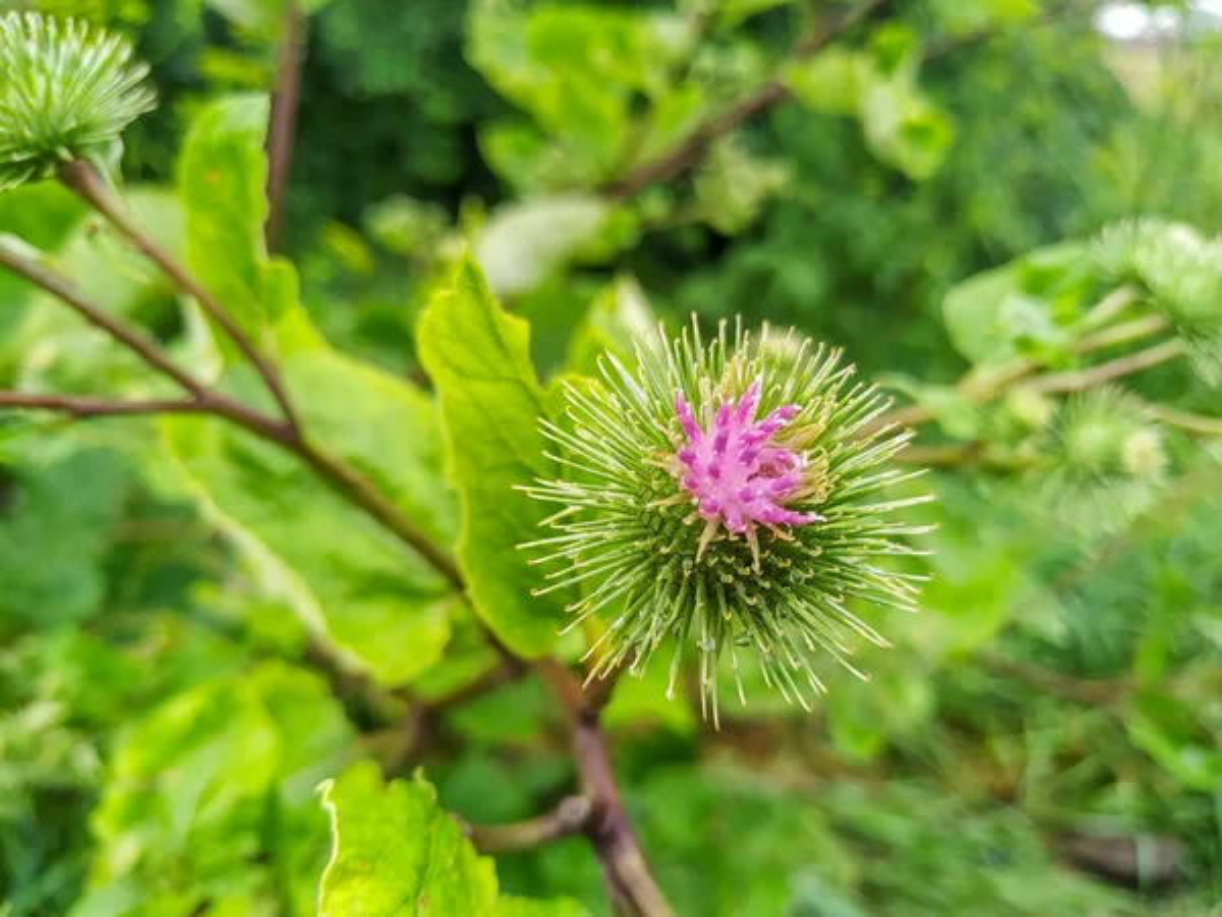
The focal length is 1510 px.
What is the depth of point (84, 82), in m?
0.137
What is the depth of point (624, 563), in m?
0.127
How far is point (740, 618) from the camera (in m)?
0.127
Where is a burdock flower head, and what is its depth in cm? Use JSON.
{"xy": [726, 508], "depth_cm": 12.0}
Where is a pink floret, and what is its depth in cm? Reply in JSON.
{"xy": [740, 465], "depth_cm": 12.0}
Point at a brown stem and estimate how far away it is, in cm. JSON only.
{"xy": [176, 274], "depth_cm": 14.7}
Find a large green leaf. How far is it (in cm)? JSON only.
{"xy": [491, 453], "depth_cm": 13.7}
